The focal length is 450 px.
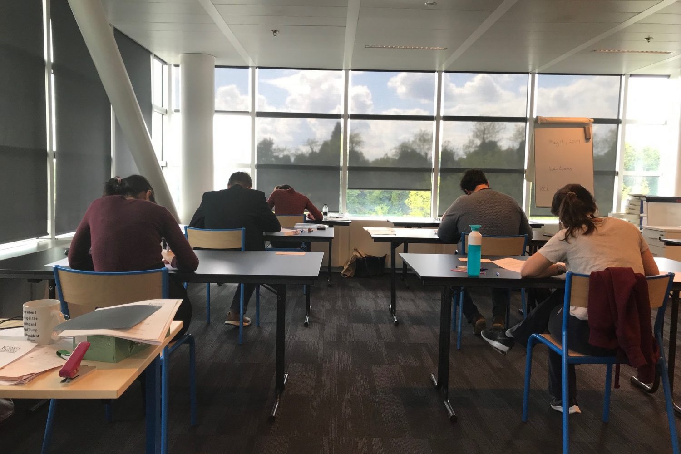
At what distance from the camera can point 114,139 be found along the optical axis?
4617 millimetres

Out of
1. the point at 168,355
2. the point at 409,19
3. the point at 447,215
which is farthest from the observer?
the point at 409,19

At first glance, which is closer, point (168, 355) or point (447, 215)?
point (168, 355)

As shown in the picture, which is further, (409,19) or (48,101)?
(409,19)

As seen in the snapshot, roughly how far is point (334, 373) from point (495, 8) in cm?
343

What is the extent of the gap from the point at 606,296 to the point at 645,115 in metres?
5.99

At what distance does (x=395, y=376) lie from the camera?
277 cm

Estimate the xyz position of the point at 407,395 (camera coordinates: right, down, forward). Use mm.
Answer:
(377, 939, 2518)

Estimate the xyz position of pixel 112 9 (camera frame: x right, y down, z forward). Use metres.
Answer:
(-2.11, -2.02, 4.19)

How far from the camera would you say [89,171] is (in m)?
4.14

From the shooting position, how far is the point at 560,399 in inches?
91.4

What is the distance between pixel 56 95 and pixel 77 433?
2.72 m

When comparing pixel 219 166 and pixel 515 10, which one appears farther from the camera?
pixel 219 166

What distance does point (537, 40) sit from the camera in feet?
16.0

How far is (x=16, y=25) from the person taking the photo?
3.08m

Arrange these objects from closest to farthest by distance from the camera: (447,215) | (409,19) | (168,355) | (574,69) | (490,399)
(168,355)
(490,399)
(447,215)
(409,19)
(574,69)

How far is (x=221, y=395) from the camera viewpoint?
97.2 inches

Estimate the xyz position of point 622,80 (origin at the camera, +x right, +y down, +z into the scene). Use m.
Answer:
(3.99, -2.08, 6.38)

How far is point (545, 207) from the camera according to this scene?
19.0 feet

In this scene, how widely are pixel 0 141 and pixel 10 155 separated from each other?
0.13 m

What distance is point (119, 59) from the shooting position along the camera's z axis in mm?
3490

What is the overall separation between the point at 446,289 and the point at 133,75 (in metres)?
4.47

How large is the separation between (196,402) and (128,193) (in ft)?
3.60
